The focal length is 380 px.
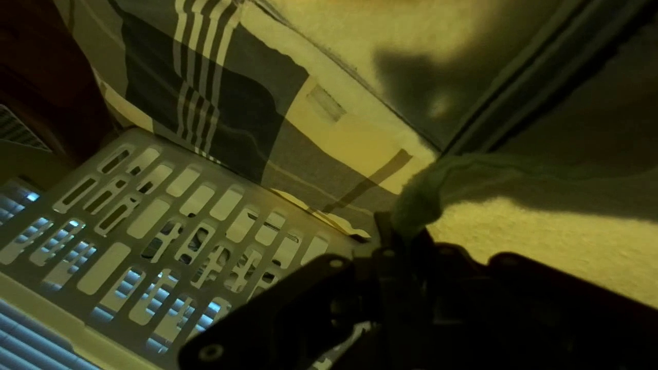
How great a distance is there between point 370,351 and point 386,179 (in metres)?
0.192

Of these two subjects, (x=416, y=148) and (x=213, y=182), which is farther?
(x=213, y=182)

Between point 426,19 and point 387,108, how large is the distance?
0.060 m

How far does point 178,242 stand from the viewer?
0.445 meters

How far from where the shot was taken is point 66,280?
0.399 meters

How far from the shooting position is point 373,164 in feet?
0.854

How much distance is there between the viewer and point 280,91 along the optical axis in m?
0.255

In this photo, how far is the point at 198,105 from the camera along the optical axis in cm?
32.7

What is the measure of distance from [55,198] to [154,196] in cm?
11.7

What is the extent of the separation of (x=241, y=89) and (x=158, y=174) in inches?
10.93

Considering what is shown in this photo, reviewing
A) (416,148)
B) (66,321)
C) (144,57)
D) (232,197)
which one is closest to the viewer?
(416,148)

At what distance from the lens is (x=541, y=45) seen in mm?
124

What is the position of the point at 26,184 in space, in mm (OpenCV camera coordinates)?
(-1271, -13, 1575)

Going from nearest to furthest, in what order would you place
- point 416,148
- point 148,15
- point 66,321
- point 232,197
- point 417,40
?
point 417,40
point 416,148
point 148,15
point 66,321
point 232,197

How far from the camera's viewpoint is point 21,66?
1.294 metres

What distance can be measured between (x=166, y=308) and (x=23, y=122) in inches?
51.58

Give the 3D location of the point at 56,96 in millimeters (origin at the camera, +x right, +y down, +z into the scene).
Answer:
(-951, -317, 1307)

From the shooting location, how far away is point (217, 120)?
13.04 inches

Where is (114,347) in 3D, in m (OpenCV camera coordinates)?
(-0.210, 0.155, 0.366)

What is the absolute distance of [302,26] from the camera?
0.180 meters

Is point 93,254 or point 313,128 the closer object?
point 313,128

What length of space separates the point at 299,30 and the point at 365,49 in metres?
0.039

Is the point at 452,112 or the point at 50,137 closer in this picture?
the point at 452,112
